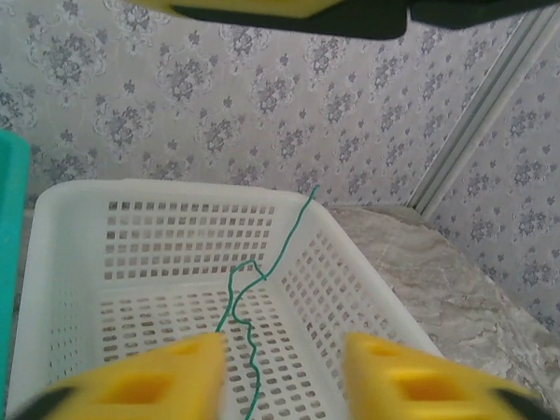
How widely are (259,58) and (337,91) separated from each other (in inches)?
5.39

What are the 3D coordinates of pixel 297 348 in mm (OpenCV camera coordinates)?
(17, 135, 355)

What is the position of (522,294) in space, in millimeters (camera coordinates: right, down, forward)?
(426, 149, 637)

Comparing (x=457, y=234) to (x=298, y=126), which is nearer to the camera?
(x=298, y=126)

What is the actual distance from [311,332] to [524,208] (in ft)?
1.63

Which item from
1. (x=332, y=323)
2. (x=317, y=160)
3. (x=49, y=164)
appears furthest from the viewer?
(x=317, y=160)

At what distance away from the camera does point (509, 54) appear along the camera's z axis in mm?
626

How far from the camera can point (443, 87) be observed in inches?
24.36

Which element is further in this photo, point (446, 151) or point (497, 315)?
point (446, 151)

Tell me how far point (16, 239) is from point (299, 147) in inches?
15.64

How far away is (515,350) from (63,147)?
2.007ft

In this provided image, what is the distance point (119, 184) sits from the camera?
31.1cm

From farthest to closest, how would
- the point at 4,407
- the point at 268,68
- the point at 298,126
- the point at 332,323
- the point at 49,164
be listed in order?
the point at 298,126 > the point at 268,68 > the point at 49,164 > the point at 332,323 > the point at 4,407

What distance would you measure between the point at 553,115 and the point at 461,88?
5.82 inches

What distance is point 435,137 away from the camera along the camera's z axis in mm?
693

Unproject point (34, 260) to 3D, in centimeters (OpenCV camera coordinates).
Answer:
(-15.0, 3.1, 22.0)

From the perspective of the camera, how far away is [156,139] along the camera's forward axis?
443mm

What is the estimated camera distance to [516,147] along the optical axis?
643mm

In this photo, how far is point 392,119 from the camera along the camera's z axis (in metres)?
0.61

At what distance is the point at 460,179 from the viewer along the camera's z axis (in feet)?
2.40

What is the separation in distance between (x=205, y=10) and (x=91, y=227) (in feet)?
0.94

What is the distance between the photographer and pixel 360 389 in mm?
75

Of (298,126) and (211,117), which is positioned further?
(298,126)
